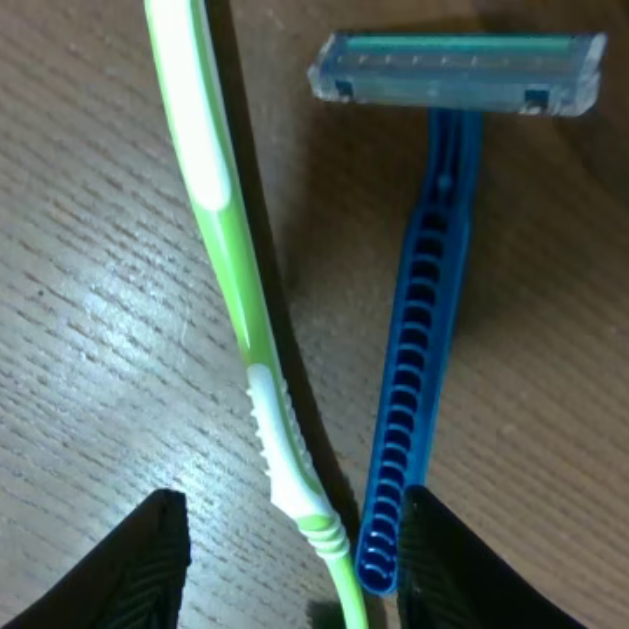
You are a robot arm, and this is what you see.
Operator: How far would my fingertips travel in a straight line to get to the green toothbrush at (186,67)? (in cm)
Robot: around 8 cm
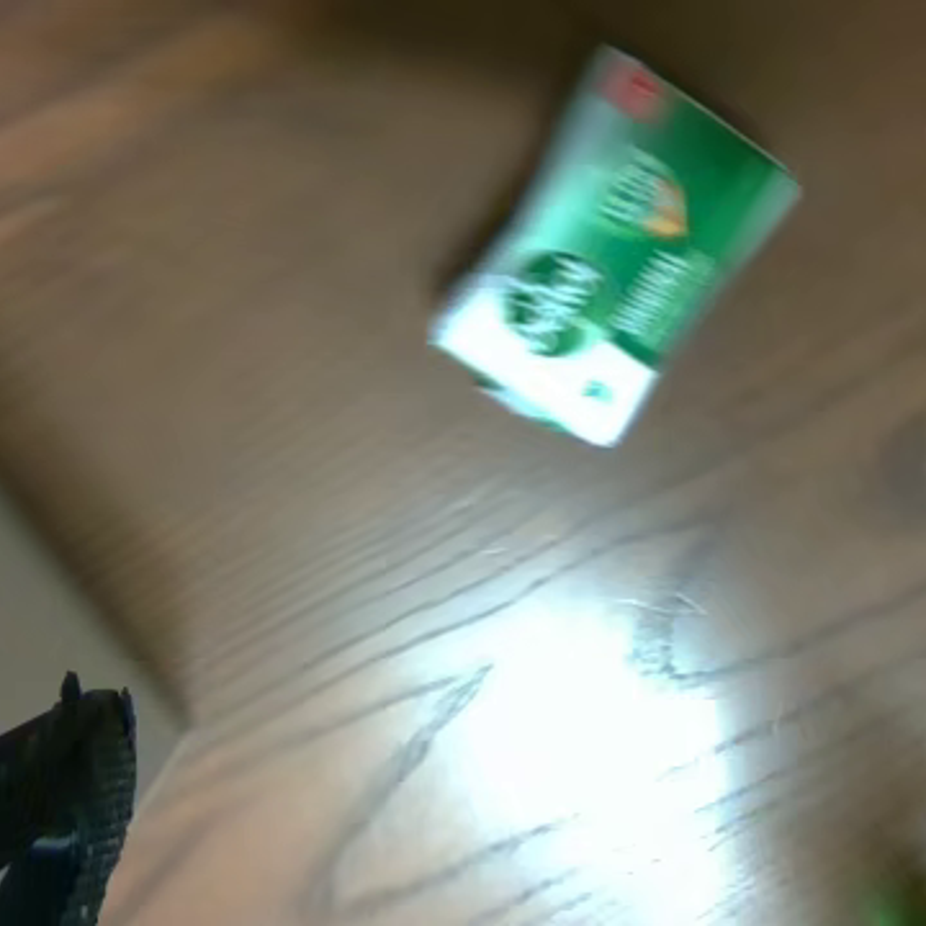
Operator: How far would my fingertips travel in a straight line to get to the green soap carton at (662,196)? (in cm)
Robot: around 15 cm
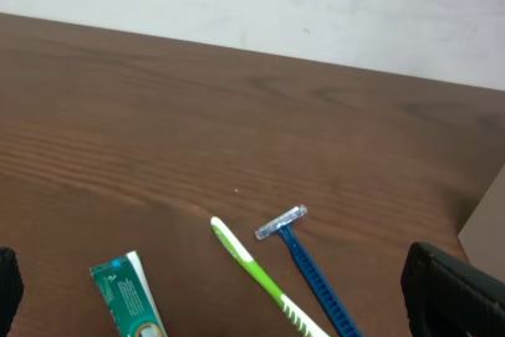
Operator: How far would my fingertips travel in a straight line to get to the green toothpaste tube at (120,277)? (in cm)
Robot: around 19 cm
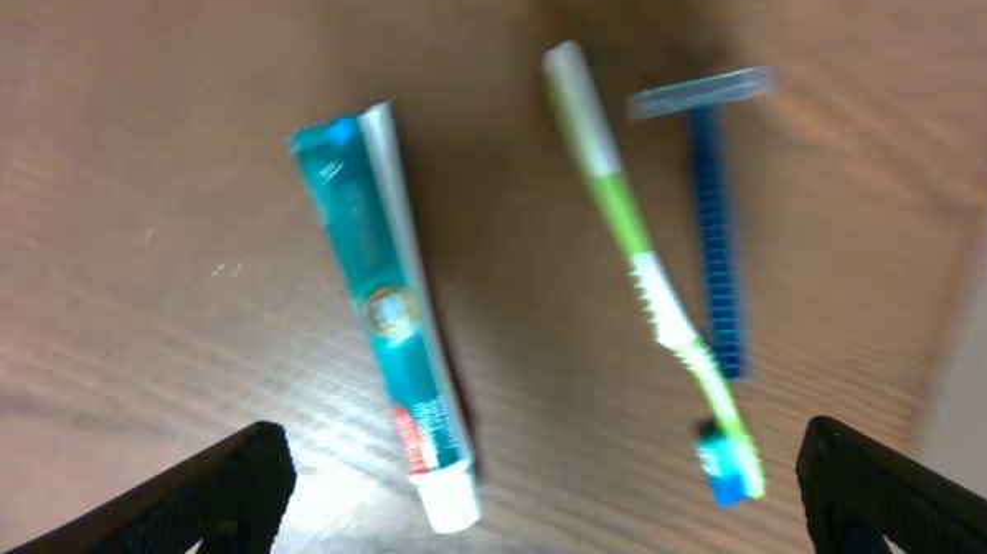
Operator: How far would my fingertips travel in a straight line to get to the green toothbrush at (731,465)? (in cm)
Robot: around 14 cm
